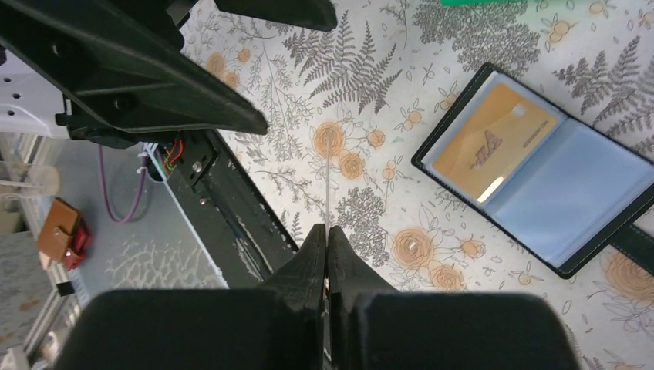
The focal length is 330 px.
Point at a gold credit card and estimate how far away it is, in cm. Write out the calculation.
Pixel: (510, 123)
Endpoints: (459, 187), (529, 100)
Apparent size = sqrt((529 - 459)^2 + (187 - 100)^2) = 112 px
Real size ≈ 8.6 cm
Distance = focal length * real size / apparent size = 330 * 8.6 / 112 = 25.3 cm
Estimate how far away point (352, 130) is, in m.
0.358
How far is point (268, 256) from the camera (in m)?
0.418
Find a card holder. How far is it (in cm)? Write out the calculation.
Pixel: (557, 184)
Endpoints: (515, 238), (596, 131)
Apparent size = sqrt((596 - 515)^2 + (238 - 131)^2) = 134 px
Real size ≈ 9.9 cm
Distance = focal length * real size / apparent size = 330 * 9.9 / 134 = 24.4 cm
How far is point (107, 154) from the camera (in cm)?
60.5
